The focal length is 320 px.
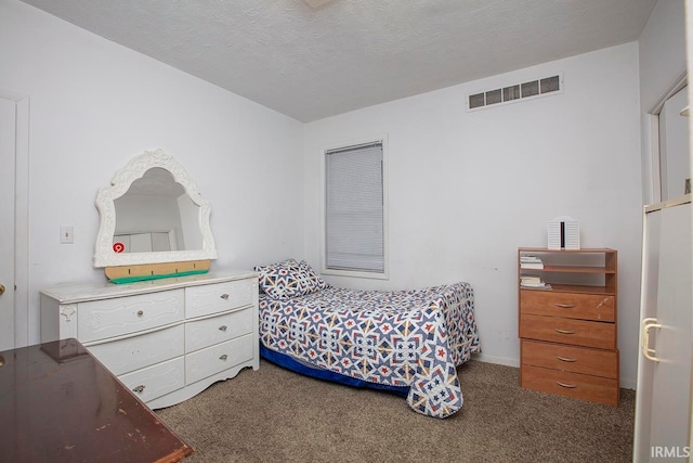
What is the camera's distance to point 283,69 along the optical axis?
9.25 feet

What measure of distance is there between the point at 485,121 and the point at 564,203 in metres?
1.01

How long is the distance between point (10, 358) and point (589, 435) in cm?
274

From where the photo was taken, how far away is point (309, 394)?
241cm

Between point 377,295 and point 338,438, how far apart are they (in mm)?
1481

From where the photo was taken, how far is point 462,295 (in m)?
2.86

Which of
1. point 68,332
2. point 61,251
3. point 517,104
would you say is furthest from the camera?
point 517,104

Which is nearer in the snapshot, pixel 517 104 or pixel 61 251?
pixel 61 251

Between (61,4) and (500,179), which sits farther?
(500,179)

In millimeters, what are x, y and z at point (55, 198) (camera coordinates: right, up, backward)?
(-1907, 213, -2115)

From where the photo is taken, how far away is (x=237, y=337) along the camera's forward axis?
8.82 feet

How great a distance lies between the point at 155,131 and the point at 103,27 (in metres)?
0.73

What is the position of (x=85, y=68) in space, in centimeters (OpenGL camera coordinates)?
(-182, 113, -225)

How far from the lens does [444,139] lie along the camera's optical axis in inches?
128

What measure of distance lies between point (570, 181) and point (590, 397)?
1642mm

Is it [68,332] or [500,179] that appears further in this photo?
[500,179]

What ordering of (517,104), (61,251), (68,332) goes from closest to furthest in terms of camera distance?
(68,332)
(61,251)
(517,104)

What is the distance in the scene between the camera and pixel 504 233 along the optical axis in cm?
295

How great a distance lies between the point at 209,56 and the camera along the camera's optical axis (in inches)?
102

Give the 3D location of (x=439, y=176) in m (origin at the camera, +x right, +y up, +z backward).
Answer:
(0.94, 0.56, -3.28)

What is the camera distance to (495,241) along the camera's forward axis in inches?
118

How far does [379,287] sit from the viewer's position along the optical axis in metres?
3.64

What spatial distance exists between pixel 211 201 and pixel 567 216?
3.15 m
